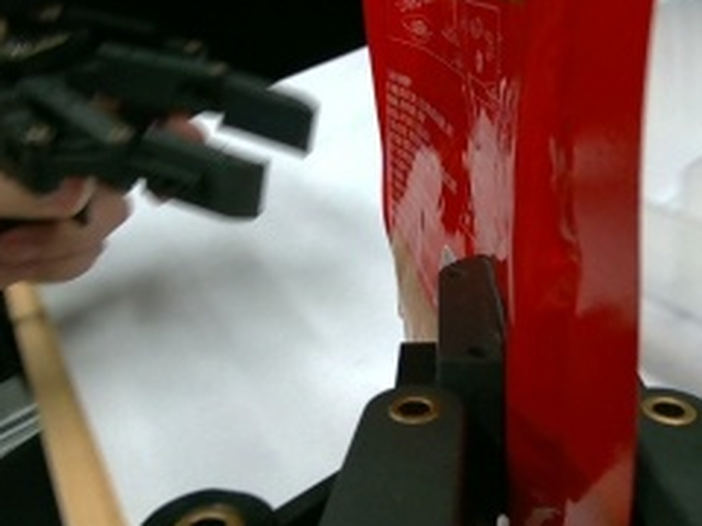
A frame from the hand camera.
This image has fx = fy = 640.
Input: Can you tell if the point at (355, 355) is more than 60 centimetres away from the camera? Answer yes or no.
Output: no
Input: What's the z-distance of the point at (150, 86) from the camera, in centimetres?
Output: 27.2 centimetres
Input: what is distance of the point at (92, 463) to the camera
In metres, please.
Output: 0.285 metres
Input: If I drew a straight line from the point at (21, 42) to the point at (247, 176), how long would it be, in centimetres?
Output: 10.1 centimetres
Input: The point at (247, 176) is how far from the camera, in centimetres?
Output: 22.0 centimetres
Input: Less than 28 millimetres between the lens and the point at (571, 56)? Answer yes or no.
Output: no
